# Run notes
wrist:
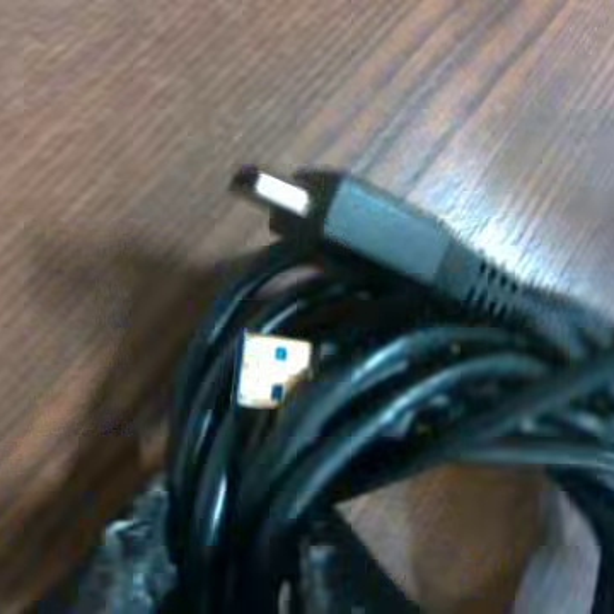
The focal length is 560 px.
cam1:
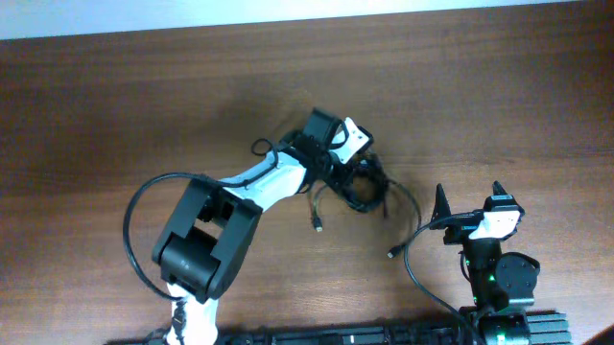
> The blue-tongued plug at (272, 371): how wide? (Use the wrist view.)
roughly 1 centimetre
